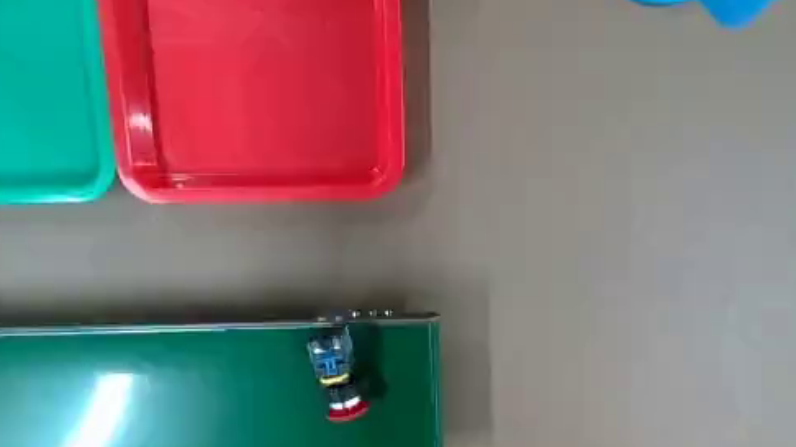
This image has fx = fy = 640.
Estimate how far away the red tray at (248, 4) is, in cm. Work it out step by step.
Real size ≈ 26.0 cm
Edges: (105, 47), (400, 41)
Size in pixels = √((400 − 105)² + (47 − 41)²) = 295 px
Distance from the camera = focal length × real size / size in pixels = 640 × 26.0 / 295 = 56.4 cm
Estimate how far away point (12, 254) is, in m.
0.622
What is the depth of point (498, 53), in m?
0.579
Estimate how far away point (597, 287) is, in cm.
62.1
